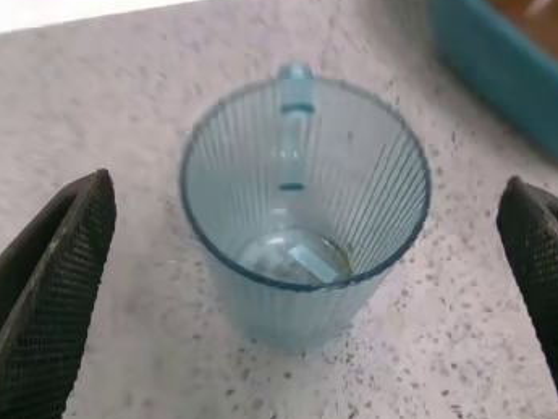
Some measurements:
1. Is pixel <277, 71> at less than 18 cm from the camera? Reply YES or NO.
NO
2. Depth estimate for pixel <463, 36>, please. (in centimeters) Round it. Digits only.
28
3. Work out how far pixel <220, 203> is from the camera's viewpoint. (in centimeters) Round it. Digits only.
22
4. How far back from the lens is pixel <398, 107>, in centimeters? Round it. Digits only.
33
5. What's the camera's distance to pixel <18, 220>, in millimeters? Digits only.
283
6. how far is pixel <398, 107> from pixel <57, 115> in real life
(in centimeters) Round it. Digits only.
21
